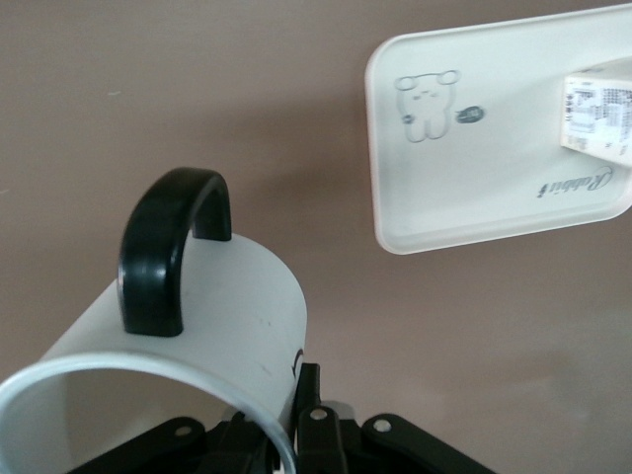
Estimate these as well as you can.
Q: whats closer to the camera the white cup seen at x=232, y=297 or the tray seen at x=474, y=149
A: the white cup
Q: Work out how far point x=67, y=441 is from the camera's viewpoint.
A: roughly 5.6 inches
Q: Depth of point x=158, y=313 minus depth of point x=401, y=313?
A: roughly -15.2 inches
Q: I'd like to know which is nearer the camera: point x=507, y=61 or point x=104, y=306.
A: point x=104, y=306
